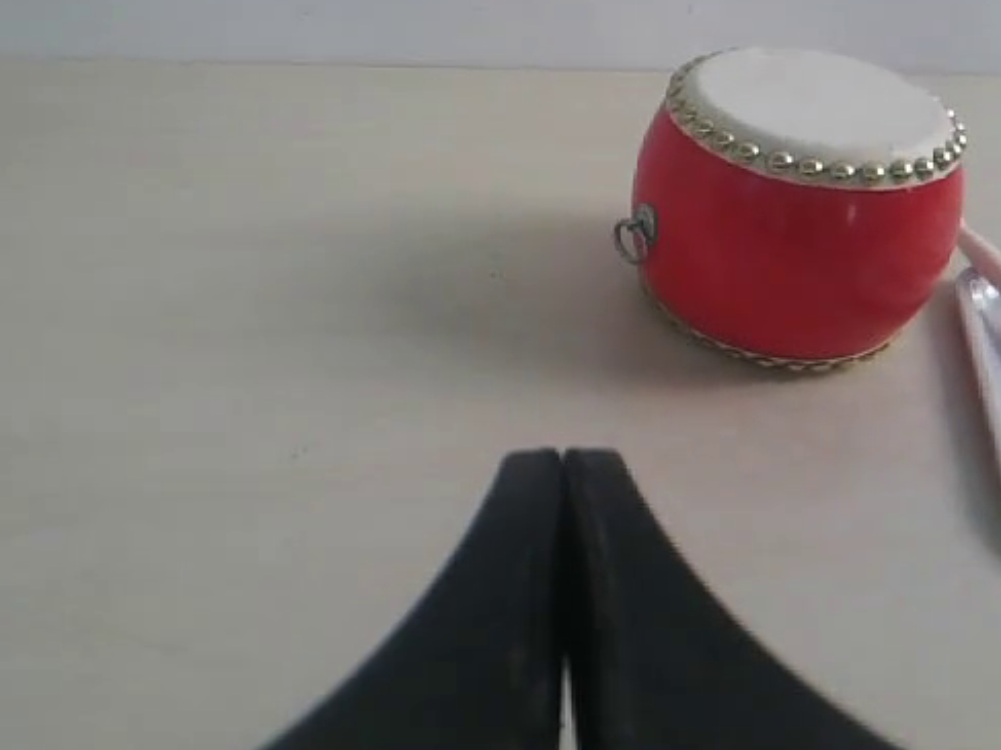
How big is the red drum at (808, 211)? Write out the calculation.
True span ≈ 13.4 cm
Endpoints: (639, 155), (949, 258)
Span in the image = √((949 − 639)² + (258 − 155)²) = 327 px
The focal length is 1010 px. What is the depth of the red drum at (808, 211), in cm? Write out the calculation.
Distance = focal length × true span / span in the image = 1010 × 13.4 / 327 = 41.4 cm
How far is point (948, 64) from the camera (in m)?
0.748
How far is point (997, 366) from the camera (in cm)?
44.7
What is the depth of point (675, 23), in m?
0.695
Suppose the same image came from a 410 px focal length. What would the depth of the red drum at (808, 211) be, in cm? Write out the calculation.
Distance = focal length × true span / span in the image = 410 × 13.4 / 327 = 16.8 cm
